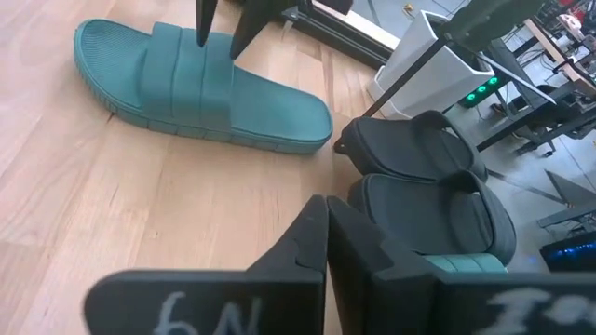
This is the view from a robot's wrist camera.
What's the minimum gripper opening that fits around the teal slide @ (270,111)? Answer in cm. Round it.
10 cm

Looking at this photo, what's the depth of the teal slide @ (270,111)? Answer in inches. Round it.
13 in

